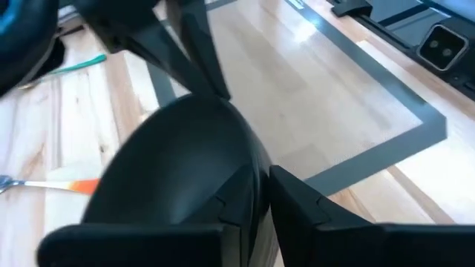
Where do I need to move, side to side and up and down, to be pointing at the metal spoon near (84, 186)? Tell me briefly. 19.7 cm to the left and 10.0 cm down, roughly.
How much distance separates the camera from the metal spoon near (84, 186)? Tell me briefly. It's roughly 28.7 cm from the lens.
